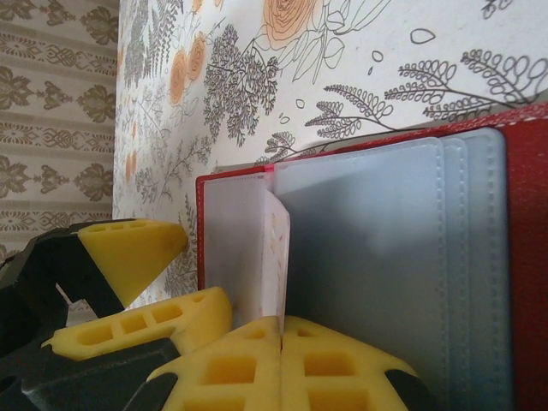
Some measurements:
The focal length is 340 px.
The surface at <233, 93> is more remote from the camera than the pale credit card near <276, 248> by 5.9 centimeters.
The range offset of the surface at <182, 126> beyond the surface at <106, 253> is 3.4 centimeters.
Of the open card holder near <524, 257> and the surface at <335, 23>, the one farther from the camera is the surface at <335, 23>.
